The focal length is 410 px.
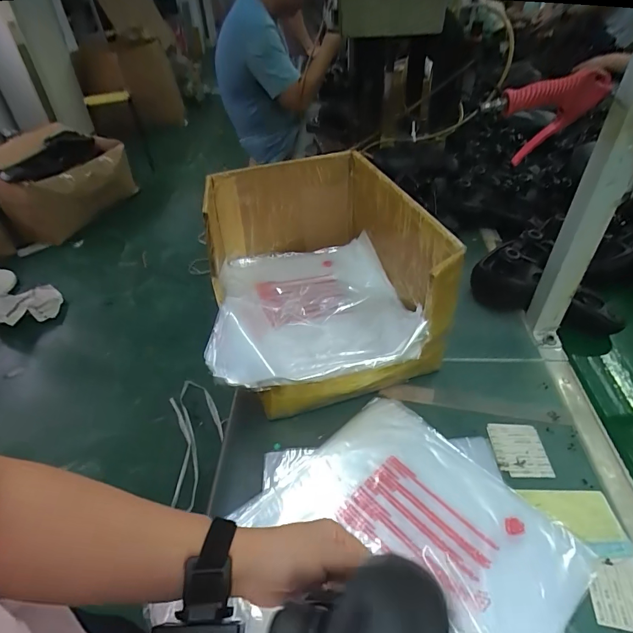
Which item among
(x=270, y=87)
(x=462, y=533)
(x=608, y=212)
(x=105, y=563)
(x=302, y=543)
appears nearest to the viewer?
(x=105, y=563)

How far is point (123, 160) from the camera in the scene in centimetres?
226.9

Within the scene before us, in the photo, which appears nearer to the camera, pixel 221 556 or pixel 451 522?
pixel 221 556

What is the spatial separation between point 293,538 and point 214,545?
68mm

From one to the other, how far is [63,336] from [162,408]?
77.3 cm

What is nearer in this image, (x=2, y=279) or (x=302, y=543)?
(x=302, y=543)

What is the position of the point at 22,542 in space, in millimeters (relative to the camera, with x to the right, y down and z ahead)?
(-201, 154, 277)

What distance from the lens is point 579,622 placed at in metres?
0.407

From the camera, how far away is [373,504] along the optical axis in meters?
0.506

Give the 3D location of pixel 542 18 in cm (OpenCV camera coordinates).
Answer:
(120.6, -159.0, 216.5)

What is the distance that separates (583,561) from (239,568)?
383mm

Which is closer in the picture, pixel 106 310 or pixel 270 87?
pixel 270 87

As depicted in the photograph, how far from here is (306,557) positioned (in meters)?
0.343

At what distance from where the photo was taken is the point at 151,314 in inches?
74.49

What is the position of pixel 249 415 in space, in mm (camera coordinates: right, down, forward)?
(-135, 200, 818)

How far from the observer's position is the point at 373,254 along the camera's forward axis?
0.816 metres

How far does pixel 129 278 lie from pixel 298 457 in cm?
174.7

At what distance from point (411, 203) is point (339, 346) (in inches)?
9.51

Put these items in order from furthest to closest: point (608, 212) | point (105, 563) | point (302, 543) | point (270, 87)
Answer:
point (270, 87)
point (608, 212)
point (302, 543)
point (105, 563)

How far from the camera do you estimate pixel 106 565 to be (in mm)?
301

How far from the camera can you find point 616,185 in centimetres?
52.3

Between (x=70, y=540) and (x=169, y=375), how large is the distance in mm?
1348

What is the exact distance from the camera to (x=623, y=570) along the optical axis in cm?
44.1
